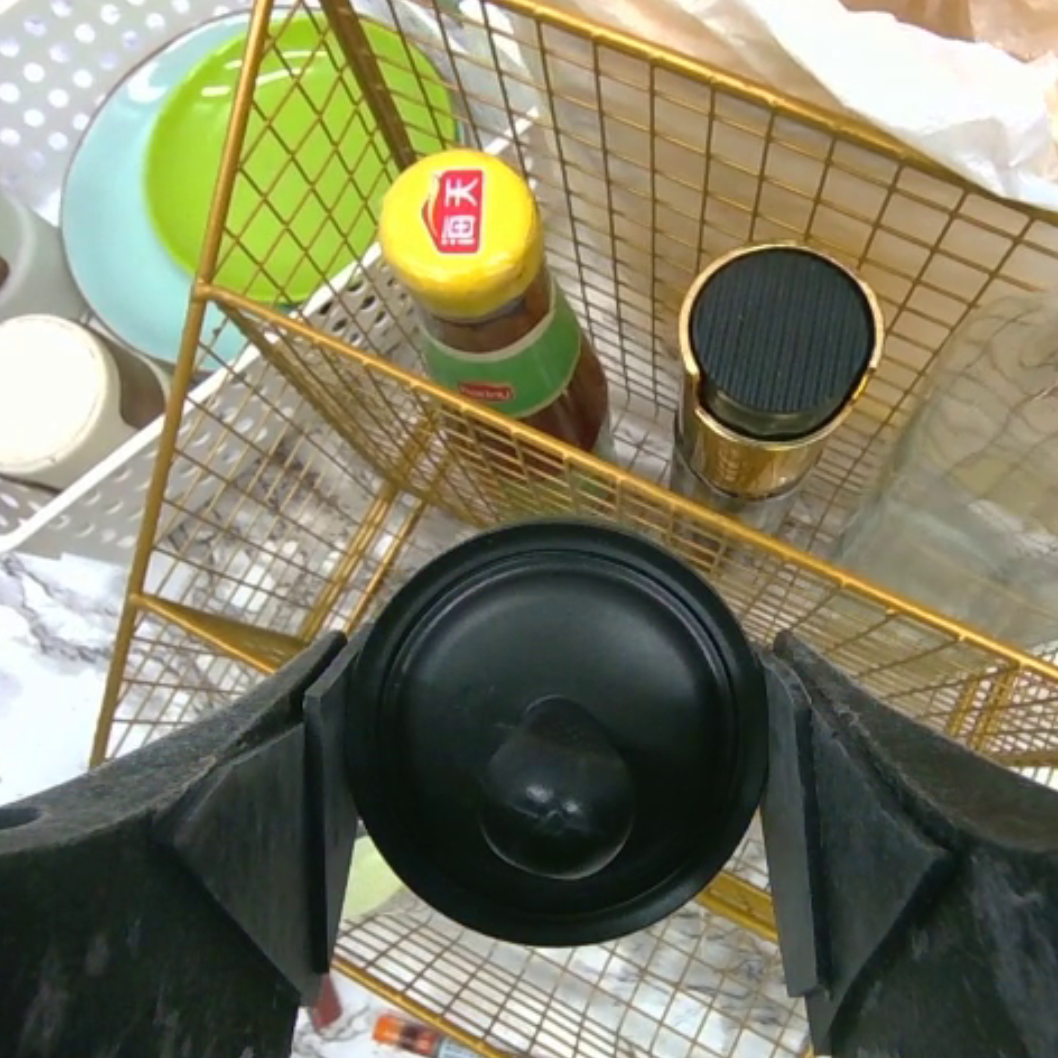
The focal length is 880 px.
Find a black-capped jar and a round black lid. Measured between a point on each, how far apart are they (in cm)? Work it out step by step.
Black-capped jar: pixel (778, 341), depth ≈ 18.5 cm
Round black lid: pixel (554, 725), depth ≈ 11.7 cm
Offset across the image ≈ 7.9 cm
Depth offset = 18.5 − 11.7 = 6.8 cm
Distance = √(offset across the image² + depth offset²) = √(7.9² + 6.8²) = 10.4 cm
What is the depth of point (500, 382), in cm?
21.4
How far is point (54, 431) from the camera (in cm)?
32.8
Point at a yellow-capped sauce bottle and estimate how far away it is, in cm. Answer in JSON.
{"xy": [471, 254], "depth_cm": 17.3}
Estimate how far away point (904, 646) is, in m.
0.21
